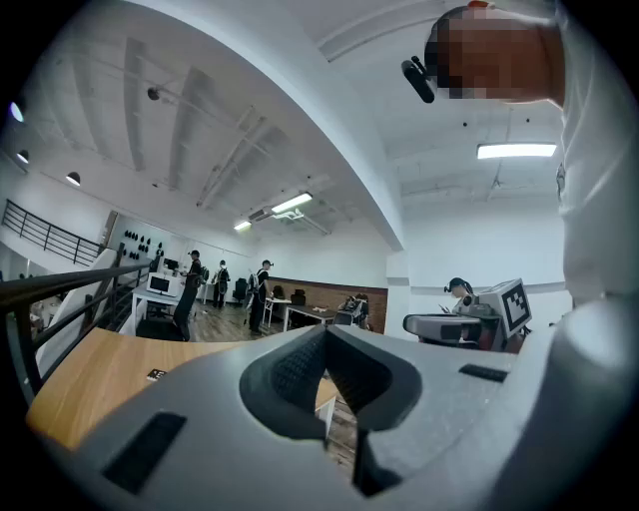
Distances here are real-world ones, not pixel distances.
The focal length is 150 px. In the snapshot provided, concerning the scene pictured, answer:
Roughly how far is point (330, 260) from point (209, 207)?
15.940ft

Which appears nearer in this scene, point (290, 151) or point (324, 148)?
point (324, 148)

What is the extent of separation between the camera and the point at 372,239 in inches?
132.82

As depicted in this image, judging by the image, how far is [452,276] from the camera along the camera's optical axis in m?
2.170

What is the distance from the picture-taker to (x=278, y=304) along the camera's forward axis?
4639 mm

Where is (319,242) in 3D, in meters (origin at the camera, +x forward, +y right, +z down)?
(4.286, -0.079, -0.308)

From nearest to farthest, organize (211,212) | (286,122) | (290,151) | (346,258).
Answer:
(286,122) → (290,151) → (346,258) → (211,212)

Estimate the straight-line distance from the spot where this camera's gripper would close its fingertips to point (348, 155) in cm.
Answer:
119.9

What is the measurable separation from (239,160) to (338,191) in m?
2.186

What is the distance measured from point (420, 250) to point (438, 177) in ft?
4.530

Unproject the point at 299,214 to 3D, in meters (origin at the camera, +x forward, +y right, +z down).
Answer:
(3.206, -0.495, -0.845)

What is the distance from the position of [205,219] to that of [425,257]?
689.8cm

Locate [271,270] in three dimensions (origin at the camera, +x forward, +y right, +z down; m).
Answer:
(5.254, -1.824, 0.657)

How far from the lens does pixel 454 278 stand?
158.4 cm

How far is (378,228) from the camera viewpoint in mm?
1925

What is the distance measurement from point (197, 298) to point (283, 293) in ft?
10.679

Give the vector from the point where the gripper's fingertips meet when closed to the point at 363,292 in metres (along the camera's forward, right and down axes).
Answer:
(3.093, 0.921, 0.834)

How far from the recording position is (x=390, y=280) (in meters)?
2.696

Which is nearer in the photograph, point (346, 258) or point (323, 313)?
point (323, 313)

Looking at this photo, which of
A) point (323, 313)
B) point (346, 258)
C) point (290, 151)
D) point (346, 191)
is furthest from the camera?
point (346, 258)

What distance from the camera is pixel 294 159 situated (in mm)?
2491

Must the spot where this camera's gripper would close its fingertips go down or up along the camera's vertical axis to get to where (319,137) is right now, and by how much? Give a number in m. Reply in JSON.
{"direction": "up", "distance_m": 0.771}

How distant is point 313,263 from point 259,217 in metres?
1.915

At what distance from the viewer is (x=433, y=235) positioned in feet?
8.180

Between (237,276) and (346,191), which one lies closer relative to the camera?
(346,191)

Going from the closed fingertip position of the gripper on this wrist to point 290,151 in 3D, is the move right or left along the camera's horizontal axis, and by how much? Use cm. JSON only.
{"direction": "left", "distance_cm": 56.4}

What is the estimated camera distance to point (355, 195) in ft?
4.400
